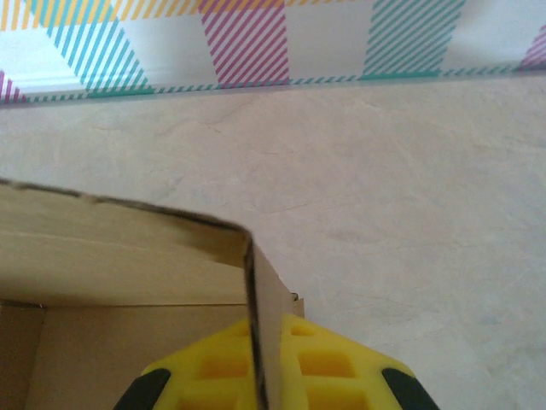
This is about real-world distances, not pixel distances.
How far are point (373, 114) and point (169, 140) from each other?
Just about 22.0 cm.
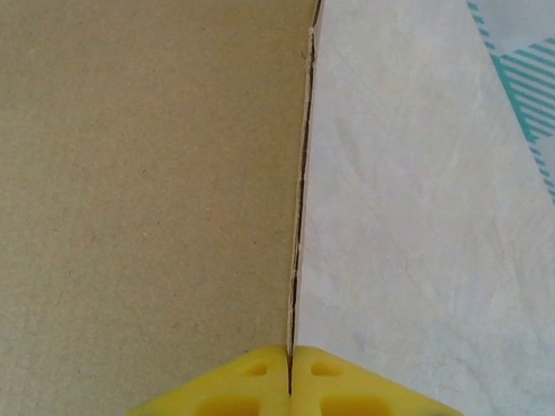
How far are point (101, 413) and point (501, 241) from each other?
Just about 32.4 cm.
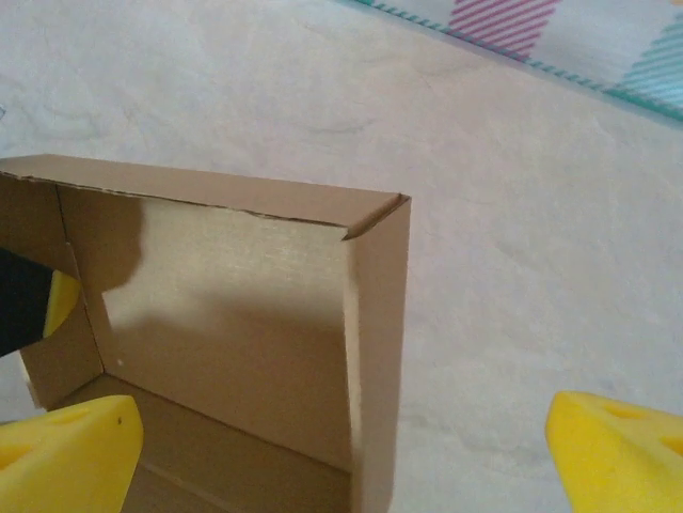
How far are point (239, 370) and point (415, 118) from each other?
Just about 28.5 cm.
